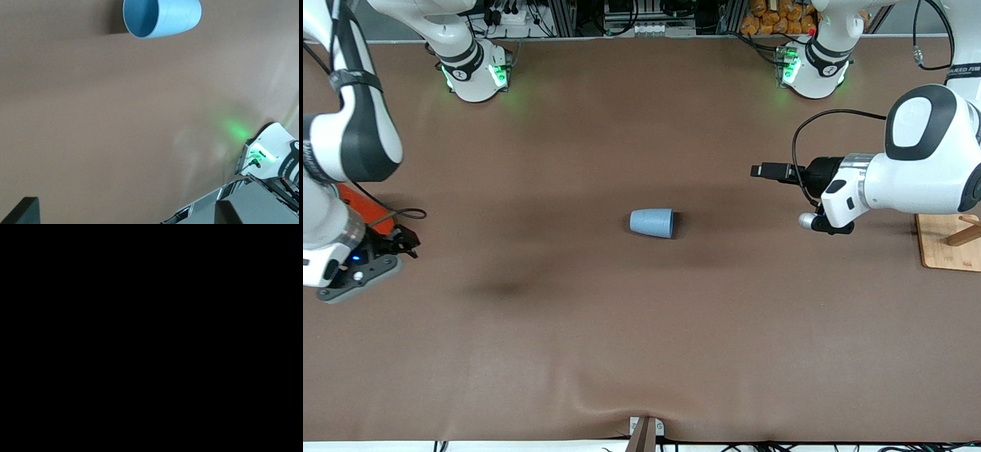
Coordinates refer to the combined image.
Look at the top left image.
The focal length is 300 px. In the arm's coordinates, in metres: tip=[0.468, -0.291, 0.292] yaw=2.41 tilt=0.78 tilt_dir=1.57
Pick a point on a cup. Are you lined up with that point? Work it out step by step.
Cup: at (161, 9)
Going straight down, the gripper lands at: (3, 35)
Gap right in the image ≈ 0.186 m
Gap up in the image ≈ 0.014 m
Image right, in the arm's axes = (cos(yaw), sin(yaw)) = (cos(2.41), sin(2.41)) = (-0.744, 0.668)
Image up, in the arm's axes = (-sin(yaw), cos(yaw)) = (-0.668, -0.744)
Move = gap right × image right + gap up × image up = 0.186 × (-0.744, 0.668) + 0.014 × (-0.668, -0.744) = (-0.148, 0.114) m
Goal = tip + move = (0.468, -0.291) + (-0.148, 0.114) = (0.320, -0.177) m
Length of the move = √((-0.148)² + 0.114²) = 0.187 m
Lined up (within 0.02 m)? 0.187 ≥ 0.02, so no
